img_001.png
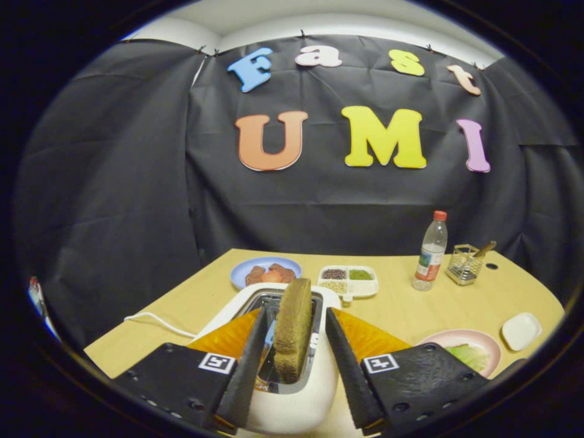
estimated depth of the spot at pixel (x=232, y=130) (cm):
76
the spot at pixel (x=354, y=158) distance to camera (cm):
72
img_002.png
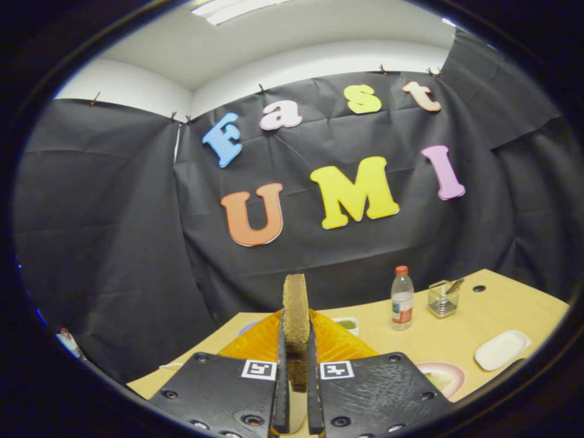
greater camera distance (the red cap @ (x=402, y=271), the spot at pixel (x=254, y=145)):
spot at pixel (x=254, y=145)
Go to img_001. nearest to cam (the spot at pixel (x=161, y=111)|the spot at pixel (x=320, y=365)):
spot at pixel (x=320, y=365)
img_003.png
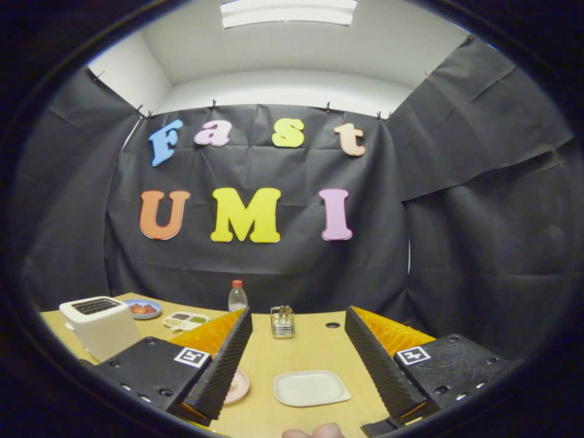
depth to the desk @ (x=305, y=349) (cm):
44
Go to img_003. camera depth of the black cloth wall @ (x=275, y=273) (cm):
92
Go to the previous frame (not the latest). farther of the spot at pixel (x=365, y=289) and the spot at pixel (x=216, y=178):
spot at pixel (x=216, y=178)
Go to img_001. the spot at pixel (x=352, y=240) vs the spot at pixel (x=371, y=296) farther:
spot at pixel (x=352, y=240)
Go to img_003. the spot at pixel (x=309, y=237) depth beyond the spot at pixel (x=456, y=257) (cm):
37
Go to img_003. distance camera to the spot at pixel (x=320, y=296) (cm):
94
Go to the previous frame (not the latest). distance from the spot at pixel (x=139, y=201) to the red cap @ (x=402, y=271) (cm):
106
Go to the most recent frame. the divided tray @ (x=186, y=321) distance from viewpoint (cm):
55
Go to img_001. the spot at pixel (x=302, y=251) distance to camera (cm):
81
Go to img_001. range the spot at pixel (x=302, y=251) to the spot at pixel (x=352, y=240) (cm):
21
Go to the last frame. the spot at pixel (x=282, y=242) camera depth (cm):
96
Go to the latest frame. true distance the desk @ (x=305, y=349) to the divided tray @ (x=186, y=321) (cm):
45
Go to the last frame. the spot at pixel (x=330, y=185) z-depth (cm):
104
